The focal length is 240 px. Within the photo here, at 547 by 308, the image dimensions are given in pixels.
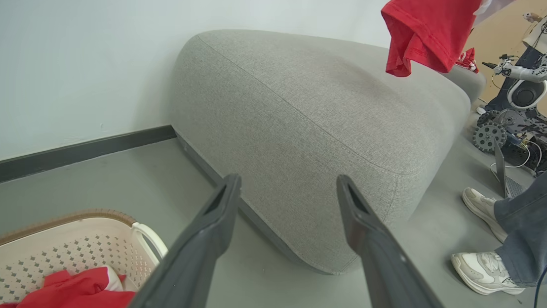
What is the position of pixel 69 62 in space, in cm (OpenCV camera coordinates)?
(-37.7, -17.0, 45.8)

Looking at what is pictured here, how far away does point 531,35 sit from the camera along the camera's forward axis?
1.992 meters

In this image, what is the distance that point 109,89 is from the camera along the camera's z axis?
53.5 cm

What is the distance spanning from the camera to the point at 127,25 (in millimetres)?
489

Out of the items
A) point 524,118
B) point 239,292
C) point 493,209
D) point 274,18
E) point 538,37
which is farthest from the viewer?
point 538,37

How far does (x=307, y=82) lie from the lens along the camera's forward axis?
16.60 inches

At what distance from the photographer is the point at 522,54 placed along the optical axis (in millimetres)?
2030

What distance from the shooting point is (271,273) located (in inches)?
19.72

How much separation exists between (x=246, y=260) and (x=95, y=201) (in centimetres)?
34.1

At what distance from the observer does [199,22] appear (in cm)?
58.3

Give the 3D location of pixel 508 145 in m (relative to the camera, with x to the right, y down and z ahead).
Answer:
(1.550, -0.062, 1.449)

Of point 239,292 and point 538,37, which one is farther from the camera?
point 538,37

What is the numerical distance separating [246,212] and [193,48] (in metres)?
0.348

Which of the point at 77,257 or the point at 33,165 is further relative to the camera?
the point at 33,165

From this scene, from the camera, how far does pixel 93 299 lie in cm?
34.3

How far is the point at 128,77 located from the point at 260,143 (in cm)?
36.2

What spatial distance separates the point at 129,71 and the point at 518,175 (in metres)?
2.028

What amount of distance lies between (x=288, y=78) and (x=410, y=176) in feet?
0.832

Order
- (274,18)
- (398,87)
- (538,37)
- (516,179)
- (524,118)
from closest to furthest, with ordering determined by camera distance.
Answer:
(398,87) → (274,18) → (516,179) → (524,118) → (538,37)

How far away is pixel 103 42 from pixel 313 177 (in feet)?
1.553

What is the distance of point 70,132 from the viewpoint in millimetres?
529

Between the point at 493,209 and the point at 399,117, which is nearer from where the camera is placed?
the point at 399,117

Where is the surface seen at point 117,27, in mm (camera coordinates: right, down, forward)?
(-299, -242, 479)
